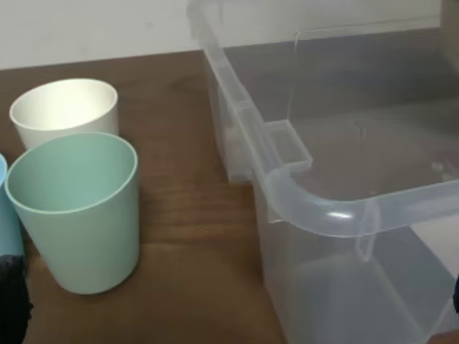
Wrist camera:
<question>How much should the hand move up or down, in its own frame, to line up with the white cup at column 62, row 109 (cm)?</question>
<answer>down 8.2 cm</answer>
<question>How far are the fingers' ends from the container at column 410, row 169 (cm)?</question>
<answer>approximately 32.6 cm</answer>
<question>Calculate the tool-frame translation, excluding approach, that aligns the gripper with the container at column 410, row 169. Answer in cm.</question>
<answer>right 15.2 cm / down 13.6 cm</answer>
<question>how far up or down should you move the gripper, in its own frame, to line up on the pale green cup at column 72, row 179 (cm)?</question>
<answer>down 10.2 cm</answer>
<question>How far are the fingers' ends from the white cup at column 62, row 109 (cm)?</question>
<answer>approximately 30.5 cm</answer>
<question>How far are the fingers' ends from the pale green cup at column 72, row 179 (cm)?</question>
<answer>approximately 24.0 cm</answer>
